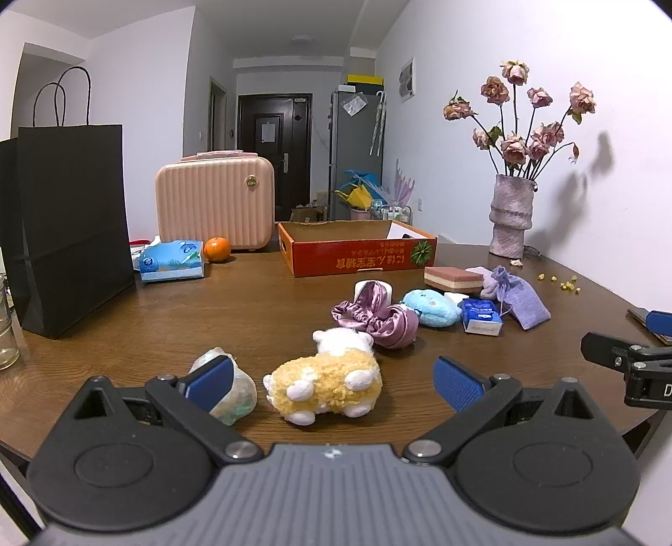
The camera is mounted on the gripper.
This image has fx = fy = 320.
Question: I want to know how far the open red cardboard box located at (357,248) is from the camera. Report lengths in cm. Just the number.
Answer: 62.8

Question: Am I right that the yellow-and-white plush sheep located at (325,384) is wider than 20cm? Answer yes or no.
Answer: No.

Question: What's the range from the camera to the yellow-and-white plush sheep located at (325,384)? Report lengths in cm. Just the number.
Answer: 25.6

